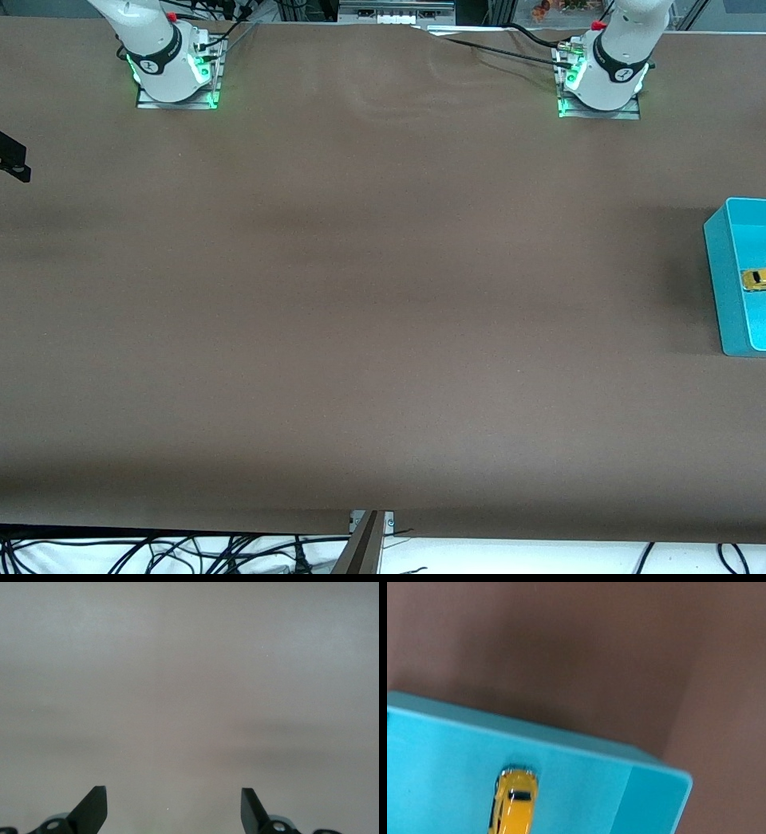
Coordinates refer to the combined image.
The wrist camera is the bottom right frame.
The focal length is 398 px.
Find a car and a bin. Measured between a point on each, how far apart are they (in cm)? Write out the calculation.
Car: at (511, 813), depth ≈ 42.6 cm
Bin: at (420, 789), depth ≈ 43.9 cm
Gap in the image plane ≈ 10.4 cm
Depth gap = 43.9 - 42.6 = 1.3 cm
Straight-line distance = √(gap in the image plane² + depth gap²) = √(10.4² + 1.3²) = 10.5 cm
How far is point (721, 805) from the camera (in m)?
0.526
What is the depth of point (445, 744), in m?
0.433
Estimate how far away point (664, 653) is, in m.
0.464
